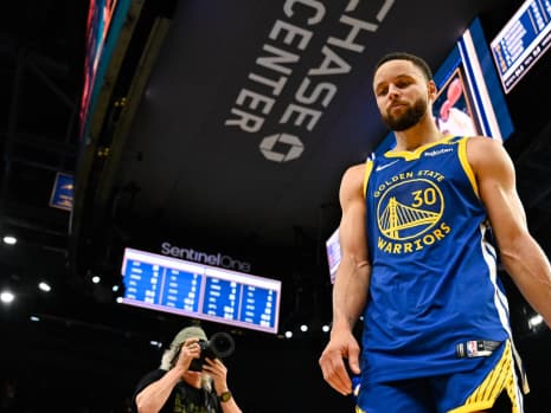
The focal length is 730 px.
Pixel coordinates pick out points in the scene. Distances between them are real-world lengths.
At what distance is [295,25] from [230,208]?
334 cm

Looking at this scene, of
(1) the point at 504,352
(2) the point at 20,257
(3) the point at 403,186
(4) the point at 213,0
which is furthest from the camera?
(2) the point at 20,257

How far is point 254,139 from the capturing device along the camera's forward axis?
788 centimetres

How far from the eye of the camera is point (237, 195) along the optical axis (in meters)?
9.04

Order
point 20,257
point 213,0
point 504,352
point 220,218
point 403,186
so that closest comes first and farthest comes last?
point 504,352, point 403,186, point 213,0, point 220,218, point 20,257

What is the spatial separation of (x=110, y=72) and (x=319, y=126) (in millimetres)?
2320

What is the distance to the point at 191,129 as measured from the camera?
792 cm

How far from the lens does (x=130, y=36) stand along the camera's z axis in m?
5.99

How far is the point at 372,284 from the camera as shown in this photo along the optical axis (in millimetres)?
2062

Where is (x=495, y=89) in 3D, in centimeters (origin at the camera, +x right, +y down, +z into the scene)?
(172, -92, 562)

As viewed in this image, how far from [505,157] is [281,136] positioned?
5.78m

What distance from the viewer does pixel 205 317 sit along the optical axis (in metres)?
8.85

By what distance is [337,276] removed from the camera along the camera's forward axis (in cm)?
217

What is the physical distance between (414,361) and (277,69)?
5480 mm

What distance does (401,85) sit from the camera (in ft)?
7.32

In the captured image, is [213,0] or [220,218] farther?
[220,218]

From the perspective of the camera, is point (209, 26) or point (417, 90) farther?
point (209, 26)

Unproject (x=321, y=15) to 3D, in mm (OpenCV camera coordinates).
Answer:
(408, -1684, 6429)

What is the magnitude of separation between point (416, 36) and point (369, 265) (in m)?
5.08

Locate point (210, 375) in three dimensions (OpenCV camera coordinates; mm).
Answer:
(-348, 907, 3925)

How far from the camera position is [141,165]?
8644 mm

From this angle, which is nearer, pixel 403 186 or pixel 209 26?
pixel 403 186

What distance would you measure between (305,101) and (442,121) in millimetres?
1673
